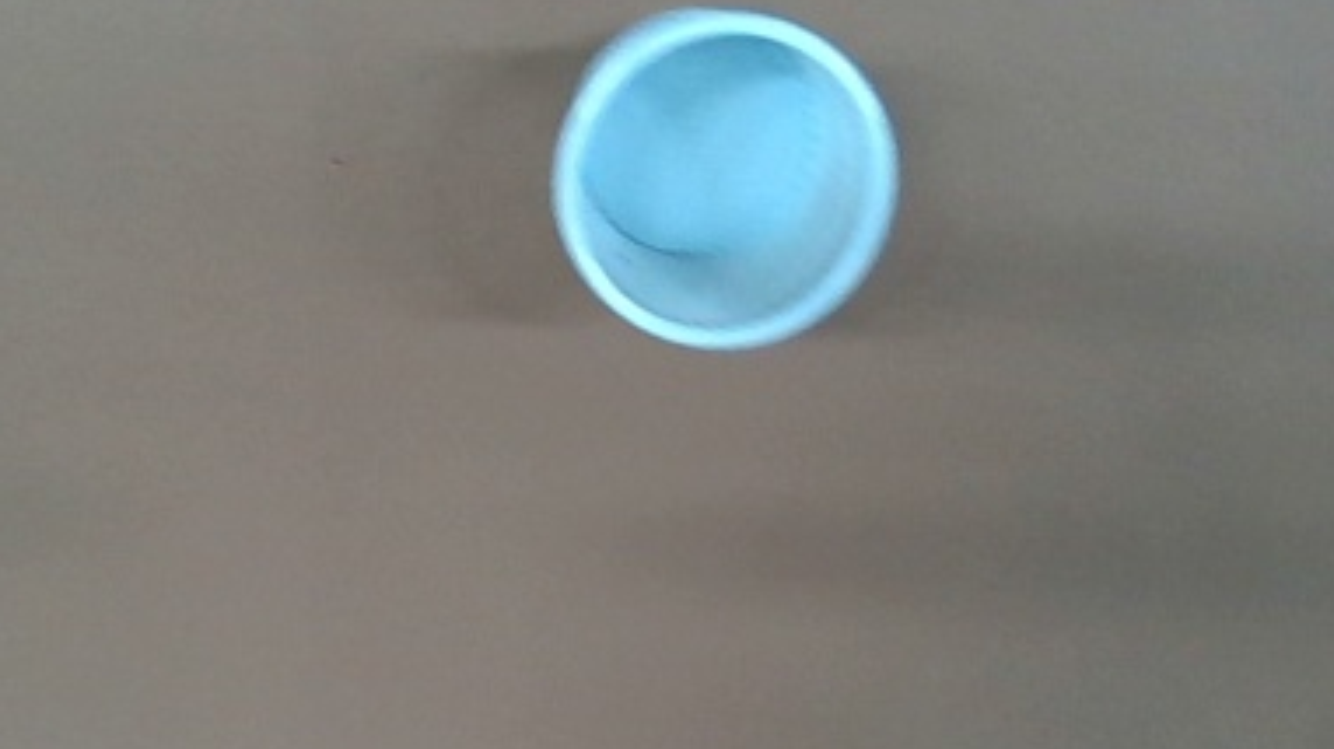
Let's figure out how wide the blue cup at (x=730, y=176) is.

approx. 95 mm

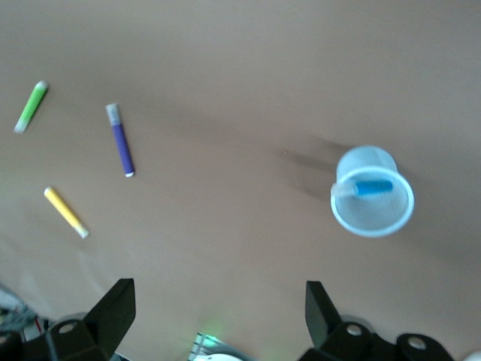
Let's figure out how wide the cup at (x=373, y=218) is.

approx. 86 mm

